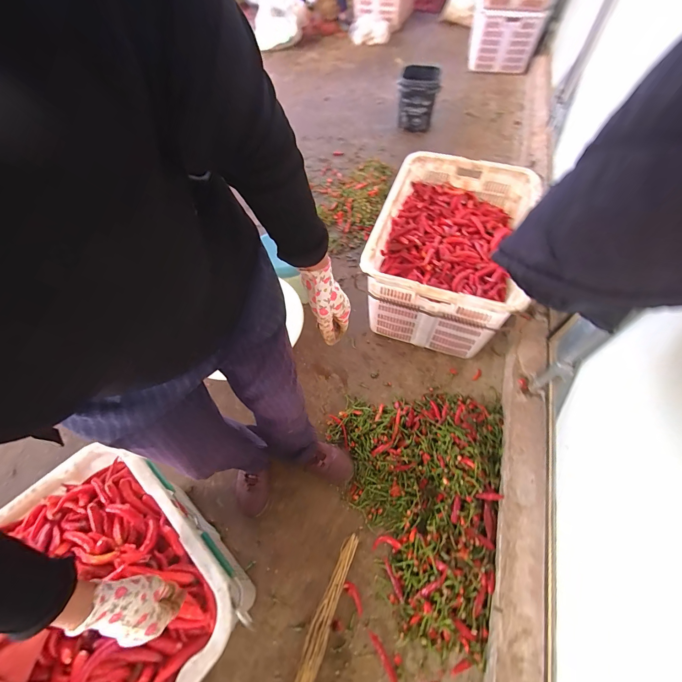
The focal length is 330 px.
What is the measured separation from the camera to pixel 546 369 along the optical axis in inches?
37.06

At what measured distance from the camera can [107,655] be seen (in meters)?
0.508

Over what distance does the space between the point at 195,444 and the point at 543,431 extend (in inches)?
35.62

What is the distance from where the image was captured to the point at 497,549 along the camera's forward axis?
83.2cm

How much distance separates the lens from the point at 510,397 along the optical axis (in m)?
1.044

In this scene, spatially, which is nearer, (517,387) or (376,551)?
(376,551)

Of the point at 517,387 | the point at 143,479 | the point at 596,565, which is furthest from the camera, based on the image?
the point at 517,387

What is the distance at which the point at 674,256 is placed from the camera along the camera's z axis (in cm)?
26.2

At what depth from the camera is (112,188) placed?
0.294 meters

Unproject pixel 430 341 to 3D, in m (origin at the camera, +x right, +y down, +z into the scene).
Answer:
(0.319, 0.001, 1.172)

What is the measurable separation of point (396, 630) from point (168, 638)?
53.4 centimetres

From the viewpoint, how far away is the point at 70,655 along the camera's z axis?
19.39 inches

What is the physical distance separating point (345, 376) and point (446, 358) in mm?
377

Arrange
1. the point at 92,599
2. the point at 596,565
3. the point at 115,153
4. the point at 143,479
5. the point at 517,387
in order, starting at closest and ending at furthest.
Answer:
the point at 115,153 → the point at 92,599 → the point at 143,479 → the point at 596,565 → the point at 517,387

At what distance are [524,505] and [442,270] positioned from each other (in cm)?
70.8

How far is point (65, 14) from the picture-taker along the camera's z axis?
0.205 m

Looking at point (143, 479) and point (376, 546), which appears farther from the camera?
point (376, 546)

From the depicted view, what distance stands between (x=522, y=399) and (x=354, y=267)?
2.757ft

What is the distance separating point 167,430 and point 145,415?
0.073 metres

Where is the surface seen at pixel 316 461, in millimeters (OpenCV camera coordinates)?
(-71, 343, 935)

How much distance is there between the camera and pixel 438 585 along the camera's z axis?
0.795 metres

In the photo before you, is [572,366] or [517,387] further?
[517,387]

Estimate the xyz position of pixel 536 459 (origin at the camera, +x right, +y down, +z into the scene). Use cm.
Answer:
(54.1, 32.8, 90.6)
